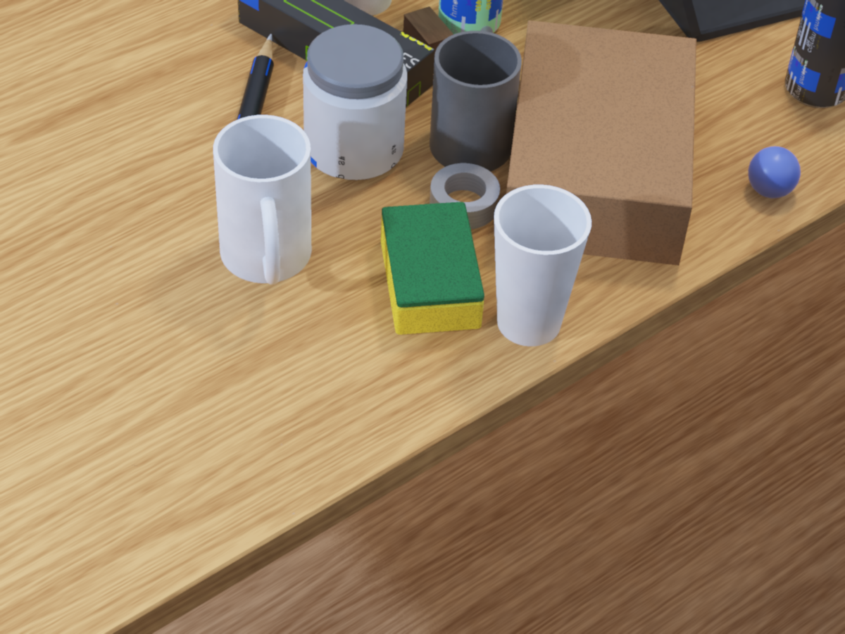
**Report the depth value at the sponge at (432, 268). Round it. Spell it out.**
one hundred twenty-three centimetres

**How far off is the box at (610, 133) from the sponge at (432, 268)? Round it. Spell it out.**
eighteen centimetres

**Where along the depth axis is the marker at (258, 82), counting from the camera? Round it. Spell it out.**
one hundred thirty-eight centimetres

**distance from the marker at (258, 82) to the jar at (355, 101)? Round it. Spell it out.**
fourteen centimetres

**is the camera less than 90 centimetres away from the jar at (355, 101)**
nope

